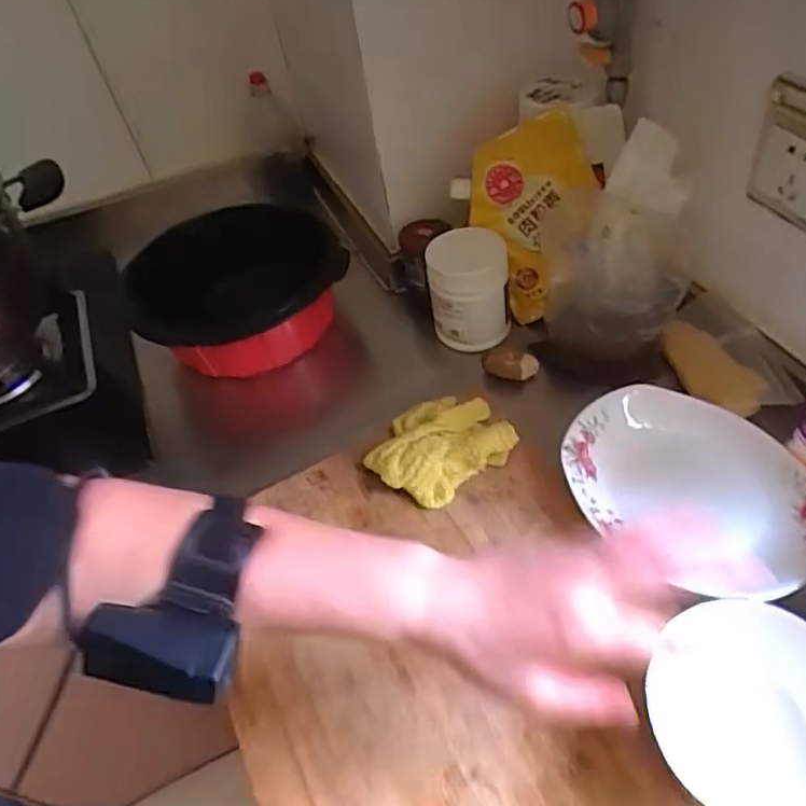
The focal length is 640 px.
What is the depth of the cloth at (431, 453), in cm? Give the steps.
Edges: (381, 482), (489, 406)
True size ~ 12.5 cm
Size in pixels = sqrt((489 - 381)**2 + (482 - 406)**2) = 132 px
Depth = focal length * true size / size in pixels = 640 * 12.5 / 132 = 60.6 cm
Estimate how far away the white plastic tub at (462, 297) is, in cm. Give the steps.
Edges: (463, 227), (474, 352)
True size ~ 13.7 cm
Size in pixels = sqrt((474 - 463)**2 + (352 - 227)**2) = 125 px
Depth = focal length * true size / size in pixels = 640 * 13.7 / 125 = 70.1 cm
